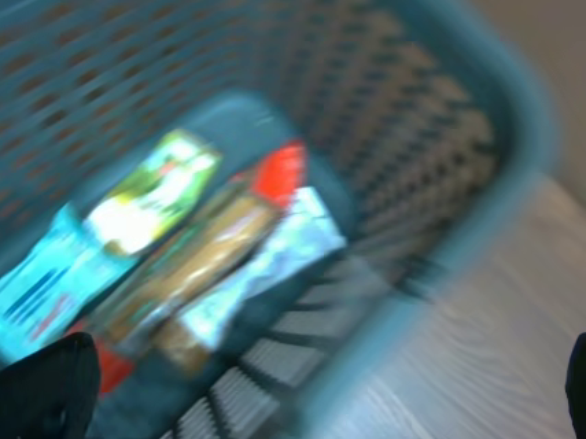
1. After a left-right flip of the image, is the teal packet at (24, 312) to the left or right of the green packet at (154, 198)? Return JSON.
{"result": "right"}
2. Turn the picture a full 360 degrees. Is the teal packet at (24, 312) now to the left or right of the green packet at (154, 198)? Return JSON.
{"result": "left"}
